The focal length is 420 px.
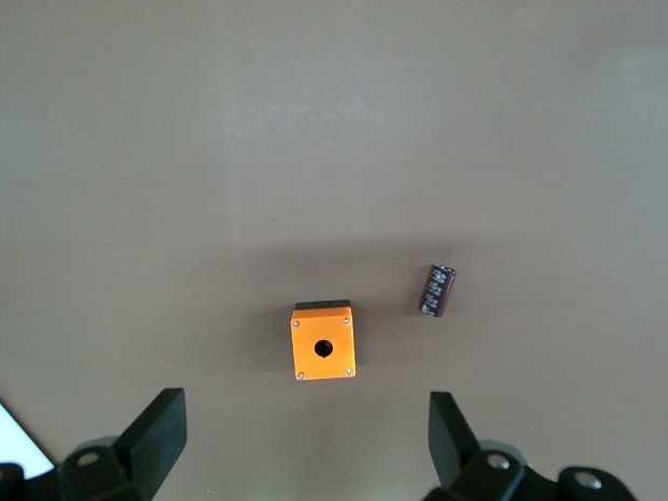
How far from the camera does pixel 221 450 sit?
0.587 metres

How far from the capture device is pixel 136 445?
0.115 meters

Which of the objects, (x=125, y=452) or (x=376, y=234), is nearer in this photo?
(x=125, y=452)

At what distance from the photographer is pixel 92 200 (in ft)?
1.690

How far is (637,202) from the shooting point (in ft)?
1.695

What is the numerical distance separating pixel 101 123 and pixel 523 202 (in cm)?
52.4

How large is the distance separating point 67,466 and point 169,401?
33 millimetres

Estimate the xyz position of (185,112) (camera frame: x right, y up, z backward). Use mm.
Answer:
(-177, 165, -494)

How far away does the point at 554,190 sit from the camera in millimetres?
514

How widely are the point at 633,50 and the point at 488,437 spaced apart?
52.9cm

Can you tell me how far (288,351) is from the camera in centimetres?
55.6

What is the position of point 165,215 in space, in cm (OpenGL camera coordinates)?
(-20.9, 4.4, -51.9)

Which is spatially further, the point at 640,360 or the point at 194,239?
the point at 640,360

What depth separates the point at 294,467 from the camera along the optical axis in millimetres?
592

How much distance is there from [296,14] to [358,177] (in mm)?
198

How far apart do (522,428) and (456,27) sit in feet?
1.761

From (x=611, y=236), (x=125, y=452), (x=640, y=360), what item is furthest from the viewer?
(x=640, y=360)

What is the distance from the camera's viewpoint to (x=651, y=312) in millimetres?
547

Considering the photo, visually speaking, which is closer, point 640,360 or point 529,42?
point 529,42

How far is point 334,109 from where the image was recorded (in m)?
0.493

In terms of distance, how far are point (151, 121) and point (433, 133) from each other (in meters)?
0.338

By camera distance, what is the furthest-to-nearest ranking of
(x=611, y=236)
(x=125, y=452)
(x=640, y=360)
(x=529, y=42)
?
(x=640, y=360) → (x=611, y=236) → (x=529, y=42) → (x=125, y=452)

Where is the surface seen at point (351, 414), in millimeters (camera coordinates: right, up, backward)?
(25, -228, -576)
